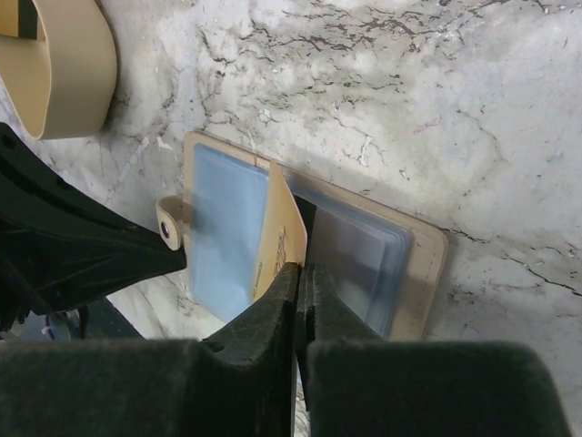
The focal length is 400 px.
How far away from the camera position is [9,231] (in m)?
0.206

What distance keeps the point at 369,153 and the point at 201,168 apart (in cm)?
9.9

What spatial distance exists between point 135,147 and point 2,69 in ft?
0.448

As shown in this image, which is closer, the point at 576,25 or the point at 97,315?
the point at 576,25

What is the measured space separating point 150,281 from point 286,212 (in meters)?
0.192

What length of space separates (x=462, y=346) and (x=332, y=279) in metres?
0.135

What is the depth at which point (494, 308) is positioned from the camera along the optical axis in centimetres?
12.9

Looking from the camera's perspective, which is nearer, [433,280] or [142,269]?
[433,280]

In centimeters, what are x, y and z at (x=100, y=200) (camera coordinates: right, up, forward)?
(-16.1, 1.5, 34.8)

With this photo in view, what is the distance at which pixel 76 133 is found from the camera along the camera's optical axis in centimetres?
29.4

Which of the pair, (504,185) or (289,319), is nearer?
(289,319)

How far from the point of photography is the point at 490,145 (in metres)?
0.120

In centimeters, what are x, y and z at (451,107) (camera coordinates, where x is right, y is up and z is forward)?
(5.3, 3.7, 12.7)

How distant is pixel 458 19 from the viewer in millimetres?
120

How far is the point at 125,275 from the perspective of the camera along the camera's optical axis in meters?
0.249

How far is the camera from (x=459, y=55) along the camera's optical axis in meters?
0.122

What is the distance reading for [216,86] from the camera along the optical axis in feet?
0.688
